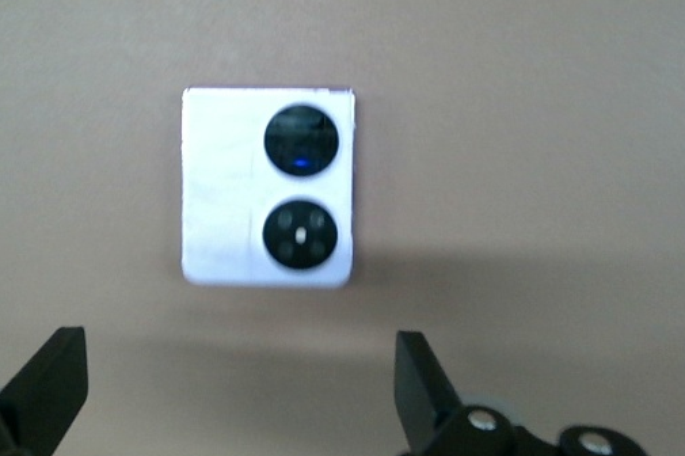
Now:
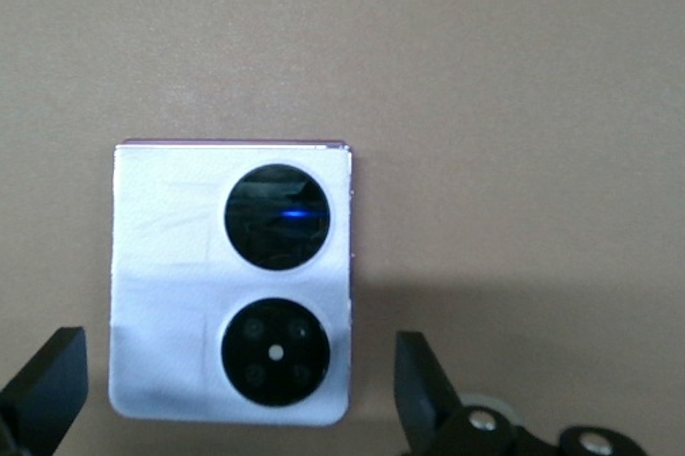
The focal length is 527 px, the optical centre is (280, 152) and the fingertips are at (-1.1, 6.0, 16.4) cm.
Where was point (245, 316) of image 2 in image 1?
[279, 210]
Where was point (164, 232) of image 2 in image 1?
[220, 152]
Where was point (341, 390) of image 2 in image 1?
[346, 258]
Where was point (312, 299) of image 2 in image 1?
[326, 198]
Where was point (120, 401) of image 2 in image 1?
[191, 268]
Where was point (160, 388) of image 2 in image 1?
[219, 259]
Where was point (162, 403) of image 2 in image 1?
[219, 270]
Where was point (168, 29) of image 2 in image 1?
[216, 2]
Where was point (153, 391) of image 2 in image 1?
[214, 261]
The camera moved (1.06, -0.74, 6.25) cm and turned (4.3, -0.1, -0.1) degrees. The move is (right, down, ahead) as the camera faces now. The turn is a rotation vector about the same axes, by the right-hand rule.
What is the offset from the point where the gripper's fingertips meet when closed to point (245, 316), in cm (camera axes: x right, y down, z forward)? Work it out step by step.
Match in image 1: (279, 210)
Lens distortion: small
Corrected for the turn = (279, 210) rotated by (-4.3, 0.1, 0.1) degrees = (280, 250)
Shift in y = 250 - 316 = -66 px
Pixels from centre = 250 - 152 = 98 px
Depth = (focal length * move down - pixels from centre * move ahead) / shift = (527 * (-0.74) - 98 * 6.25) / (-66) = (-389.98 - 612.5) / (-66) = -1002.48 / (-66) = 15.2 cm
Right of the camera = (x - centre x) * depth / focal length = (245 - 280) * 15.2 / 527 = -1.0 cm
Down from the camera = (y - centre y) * depth / focal length = (316 - 152) * 15.2 / 527 = 4.7 cm
From the fingertips = (right, down, depth) - fingertips = (-1.0, 4.7, 15.2) - (-1.1, 6.0, 16.4) = (0.1, -1.3, -1.2) cm
Between the fingers? maybe
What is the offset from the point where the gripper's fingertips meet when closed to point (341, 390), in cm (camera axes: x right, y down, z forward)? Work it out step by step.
Match in image 1: (346, 258)
Lens distortion: small
Corrected for the turn = (346, 258) rotated by (-4.3, 0.1, 0.1) degrees = (348, 300)
Shift in y = 300 - 390 = -90 px
Pixels from centre = 300 - 152 = 148 px
Depth = (focal length * move down - pixels from centre * move ahead) / shift = (527 * (-0.74) - 148 * 6.25) / (-90) = (-389.98 - 925) / (-90) = -1314.98 / (-90) = 14.6 cm
Right of the camera = (x - centre x) * depth / focal length = (341 - 280) * 14.6 / 527 = 1.7 cm
Down from the camera = (y - centre y) * depth / focal length = (390 - 152) * 14.6 / 527 = 6.6 cm
From the fingertips = (right, down, depth) - fingertips = (1.7, 6.6, 14.6) - (-1.1, 6.0, 16.4) = (2.8, 0.6, -1.8) cm
Between the fingers? maybe
